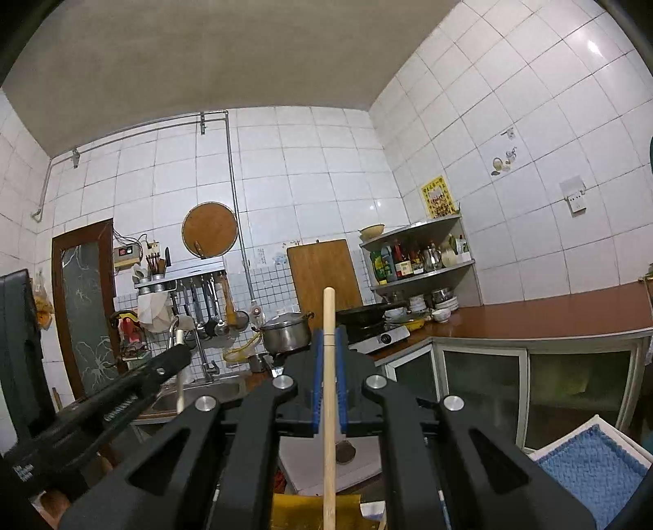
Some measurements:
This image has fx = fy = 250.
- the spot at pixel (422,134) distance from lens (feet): 5.4
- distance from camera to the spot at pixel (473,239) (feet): 4.8
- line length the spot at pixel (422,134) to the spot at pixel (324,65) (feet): 3.1
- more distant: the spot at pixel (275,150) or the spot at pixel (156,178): spot at pixel (275,150)
